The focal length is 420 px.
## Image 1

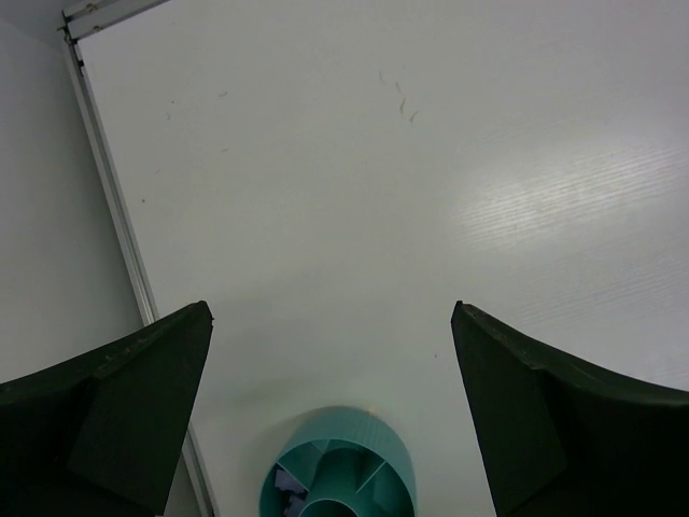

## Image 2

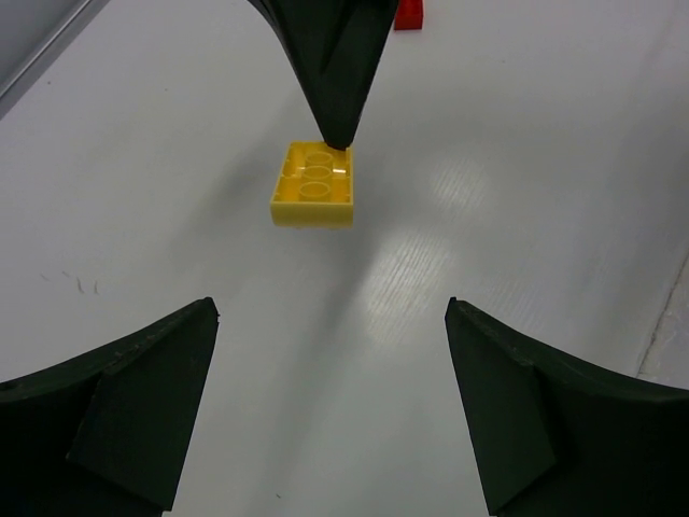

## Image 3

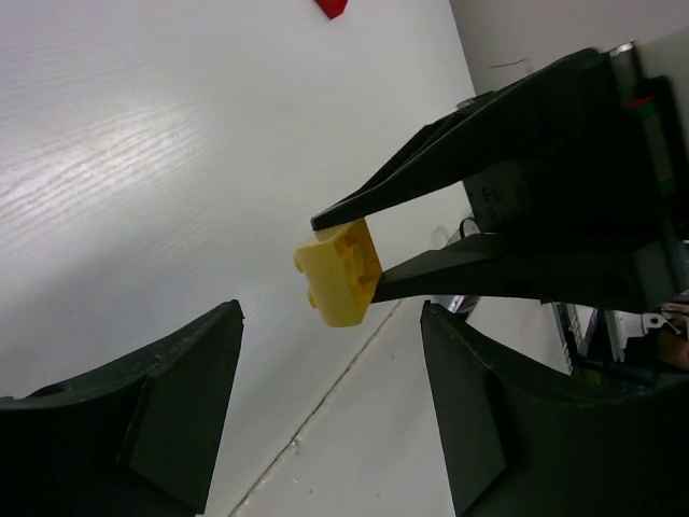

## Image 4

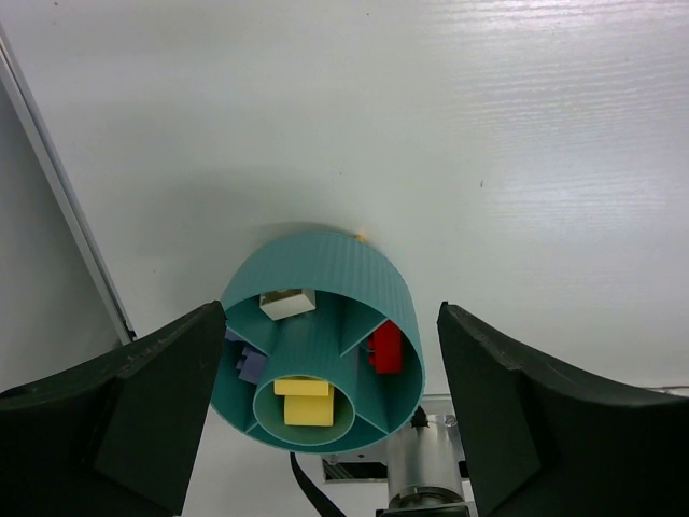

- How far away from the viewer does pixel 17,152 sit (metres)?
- 0.330 m.
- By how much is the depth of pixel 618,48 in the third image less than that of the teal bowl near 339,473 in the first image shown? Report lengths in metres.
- 0.279 m.
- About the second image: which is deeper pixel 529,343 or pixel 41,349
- Pixel 41,349.
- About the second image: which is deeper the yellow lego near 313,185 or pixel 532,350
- The yellow lego near 313,185.
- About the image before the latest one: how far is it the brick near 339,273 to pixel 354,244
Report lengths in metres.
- 0.024 m.
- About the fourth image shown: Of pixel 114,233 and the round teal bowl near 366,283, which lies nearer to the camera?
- The round teal bowl near 366,283.
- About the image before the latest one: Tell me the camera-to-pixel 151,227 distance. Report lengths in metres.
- 0.314 m.
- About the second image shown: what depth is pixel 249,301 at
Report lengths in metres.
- 0.394 m.
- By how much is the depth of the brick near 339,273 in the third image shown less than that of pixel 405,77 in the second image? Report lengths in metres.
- 0.305 m.
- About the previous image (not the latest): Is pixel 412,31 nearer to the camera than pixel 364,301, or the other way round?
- Pixel 364,301.
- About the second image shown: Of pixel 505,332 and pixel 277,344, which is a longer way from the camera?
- Pixel 277,344.
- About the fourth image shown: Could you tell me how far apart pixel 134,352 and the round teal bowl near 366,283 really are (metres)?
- 0.169 m.
